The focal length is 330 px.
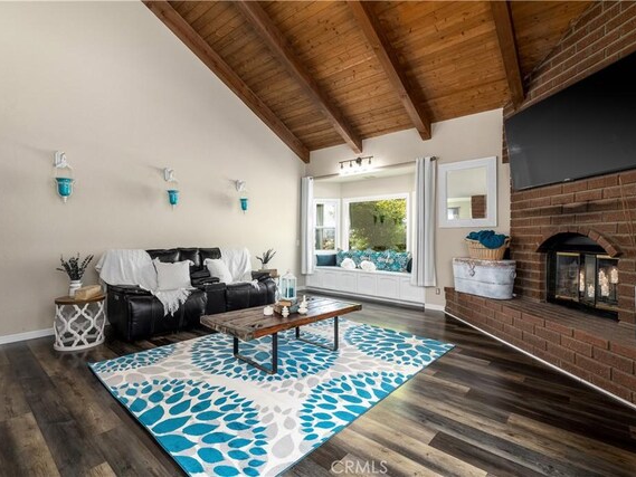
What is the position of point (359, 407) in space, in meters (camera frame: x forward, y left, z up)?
(2.17, -0.27, -1.12)

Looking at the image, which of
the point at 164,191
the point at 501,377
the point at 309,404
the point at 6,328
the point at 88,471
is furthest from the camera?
the point at 164,191

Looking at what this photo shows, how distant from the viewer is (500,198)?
439cm

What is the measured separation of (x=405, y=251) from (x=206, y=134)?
4157mm

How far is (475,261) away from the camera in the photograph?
13.4ft

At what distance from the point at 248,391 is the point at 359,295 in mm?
3896

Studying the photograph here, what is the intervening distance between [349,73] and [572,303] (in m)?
3.94

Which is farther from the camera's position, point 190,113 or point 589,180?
point 190,113

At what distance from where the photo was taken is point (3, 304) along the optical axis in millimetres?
3420

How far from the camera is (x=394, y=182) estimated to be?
21.9 ft

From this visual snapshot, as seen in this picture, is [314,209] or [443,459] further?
[314,209]

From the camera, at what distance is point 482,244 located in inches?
160

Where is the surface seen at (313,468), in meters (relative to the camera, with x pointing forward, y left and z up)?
(1.61, 0.02, -1.13)

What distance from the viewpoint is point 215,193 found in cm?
531

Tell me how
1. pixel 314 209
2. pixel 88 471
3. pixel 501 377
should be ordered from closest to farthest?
pixel 88 471 → pixel 501 377 → pixel 314 209

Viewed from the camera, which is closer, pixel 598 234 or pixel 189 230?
pixel 598 234

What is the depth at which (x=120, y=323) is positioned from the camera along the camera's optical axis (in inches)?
140

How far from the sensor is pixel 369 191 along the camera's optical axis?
7064 mm

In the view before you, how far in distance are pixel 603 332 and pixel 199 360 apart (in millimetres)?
3336

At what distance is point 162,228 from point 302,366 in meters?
3.09

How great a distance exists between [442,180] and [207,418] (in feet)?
14.3

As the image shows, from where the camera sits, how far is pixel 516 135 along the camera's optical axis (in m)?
3.60

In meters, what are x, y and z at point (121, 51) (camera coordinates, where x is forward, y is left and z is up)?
(4.26, 2.57, 2.44)
